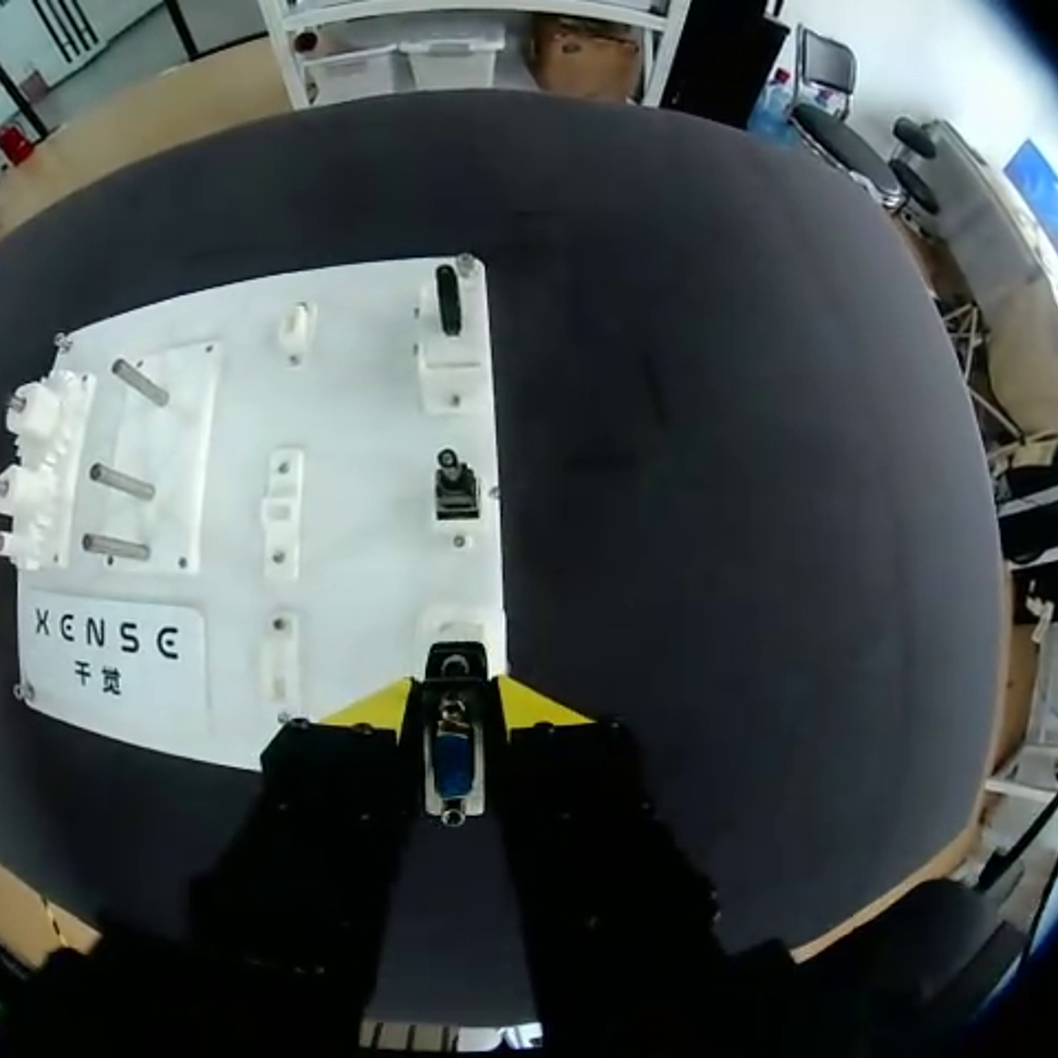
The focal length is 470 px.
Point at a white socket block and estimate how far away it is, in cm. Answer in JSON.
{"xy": [459, 622], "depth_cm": 18.8}
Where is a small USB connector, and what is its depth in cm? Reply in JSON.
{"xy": [450, 752], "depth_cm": 8.6}
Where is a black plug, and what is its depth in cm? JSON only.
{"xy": [459, 488], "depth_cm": 17.5}
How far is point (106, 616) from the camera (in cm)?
18.2
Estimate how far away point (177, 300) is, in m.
0.218
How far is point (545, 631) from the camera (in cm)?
19.5
